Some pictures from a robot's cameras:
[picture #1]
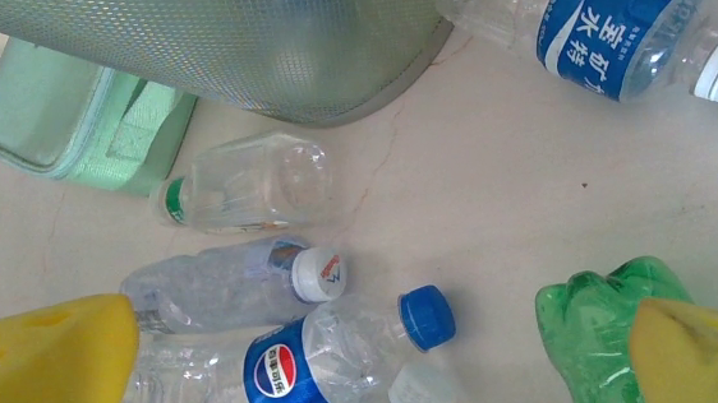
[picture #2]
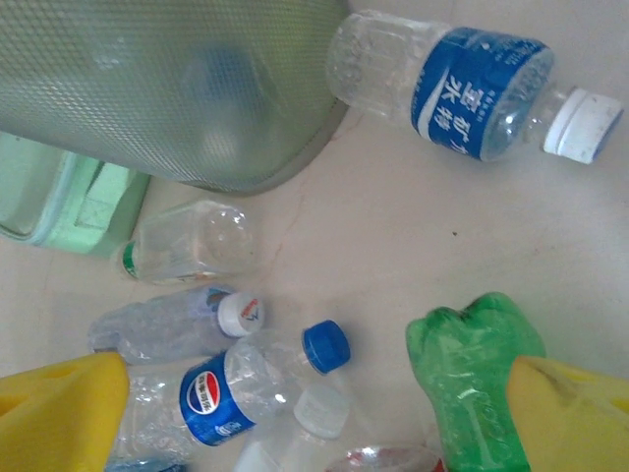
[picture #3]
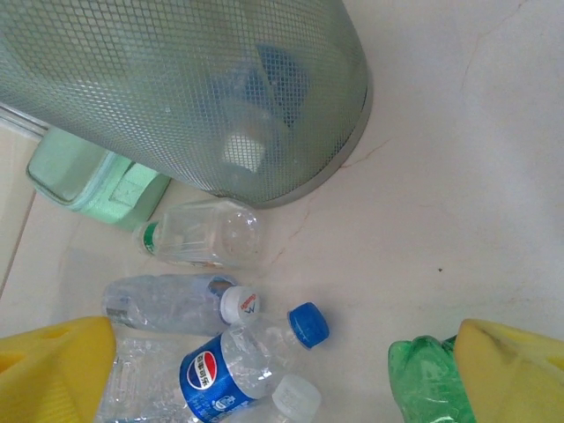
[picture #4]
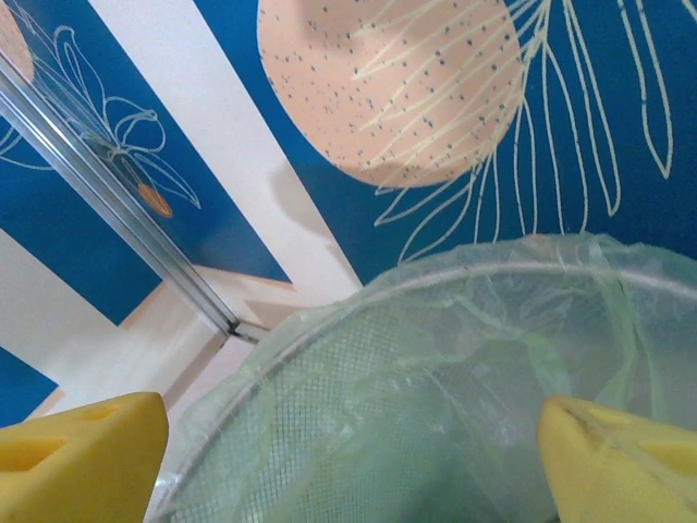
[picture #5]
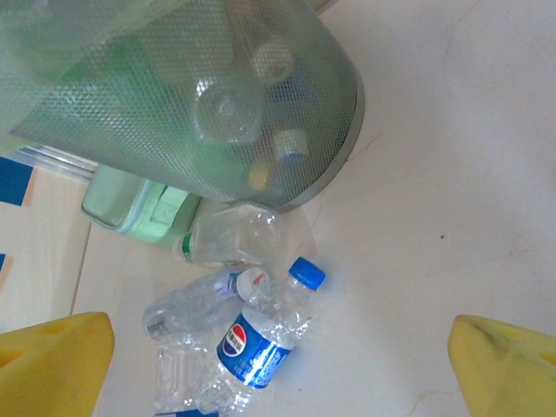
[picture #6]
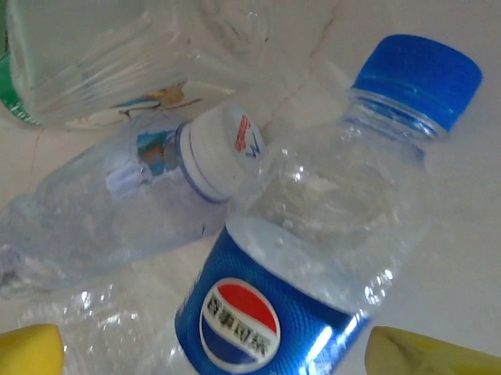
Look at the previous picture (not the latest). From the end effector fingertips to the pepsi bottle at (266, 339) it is 201 millimeters.
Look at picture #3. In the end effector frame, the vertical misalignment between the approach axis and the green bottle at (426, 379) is 87 millimeters down.
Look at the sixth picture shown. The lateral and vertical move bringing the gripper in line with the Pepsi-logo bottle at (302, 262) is 23 millimeters right and 19 millimeters up.
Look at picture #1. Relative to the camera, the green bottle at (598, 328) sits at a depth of 192 millimeters.
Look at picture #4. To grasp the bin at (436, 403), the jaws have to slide right.
